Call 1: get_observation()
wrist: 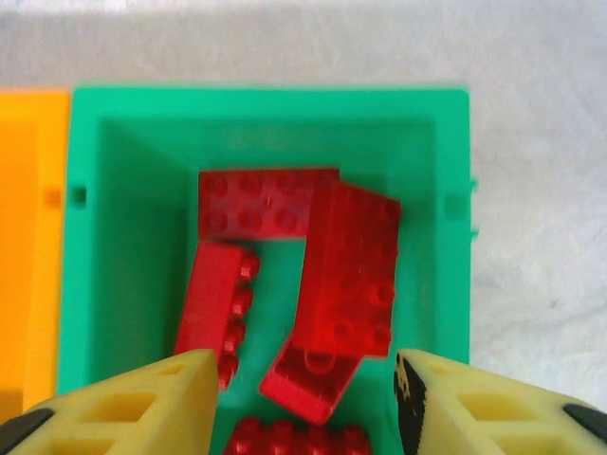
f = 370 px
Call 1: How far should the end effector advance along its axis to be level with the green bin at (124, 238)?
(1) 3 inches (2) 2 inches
2
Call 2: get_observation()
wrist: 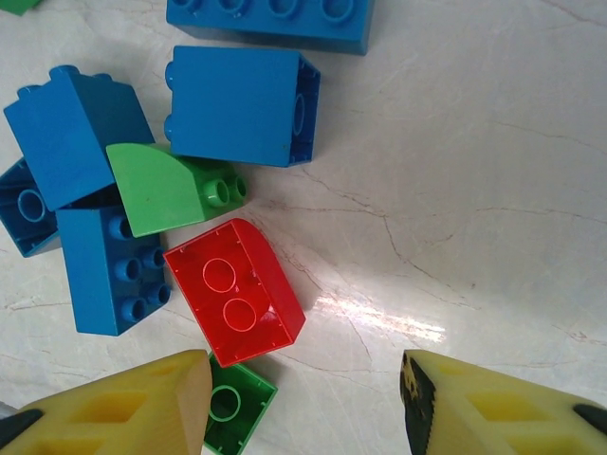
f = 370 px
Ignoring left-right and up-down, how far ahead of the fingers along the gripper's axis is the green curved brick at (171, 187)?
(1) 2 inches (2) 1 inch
1
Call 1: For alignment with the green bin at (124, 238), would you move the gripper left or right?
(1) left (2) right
1
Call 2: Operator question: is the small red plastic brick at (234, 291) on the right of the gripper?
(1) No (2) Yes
1
